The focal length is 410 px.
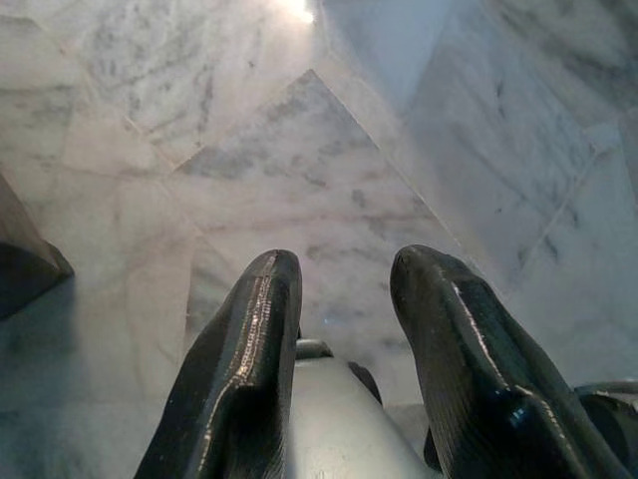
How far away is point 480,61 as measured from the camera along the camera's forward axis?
731 millimetres

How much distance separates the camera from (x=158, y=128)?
0.658 metres

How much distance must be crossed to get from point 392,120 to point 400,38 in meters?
0.154

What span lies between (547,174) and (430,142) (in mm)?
224

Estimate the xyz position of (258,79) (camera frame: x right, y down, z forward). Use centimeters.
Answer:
(-11.0, -26.8, 68.1)

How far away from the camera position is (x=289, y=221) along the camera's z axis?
2.171 ft

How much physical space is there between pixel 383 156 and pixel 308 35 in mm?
247

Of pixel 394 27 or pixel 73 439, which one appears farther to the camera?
pixel 394 27

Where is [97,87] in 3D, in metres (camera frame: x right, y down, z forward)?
(-0.372, -0.248, 0.659)

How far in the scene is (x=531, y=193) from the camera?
28.17 inches

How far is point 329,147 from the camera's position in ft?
2.230

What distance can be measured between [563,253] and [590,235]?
0.212ft

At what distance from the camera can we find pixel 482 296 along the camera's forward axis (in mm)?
71

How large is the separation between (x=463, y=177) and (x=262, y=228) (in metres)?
0.354

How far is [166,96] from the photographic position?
66.5 cm

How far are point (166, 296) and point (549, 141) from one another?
715 mm

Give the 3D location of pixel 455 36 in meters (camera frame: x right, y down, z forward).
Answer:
(0.237, -0.366, 0.731)

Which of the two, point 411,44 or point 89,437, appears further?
point 411,44

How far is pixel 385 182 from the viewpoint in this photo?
2.247ft

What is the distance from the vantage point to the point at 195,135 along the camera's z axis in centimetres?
66.1
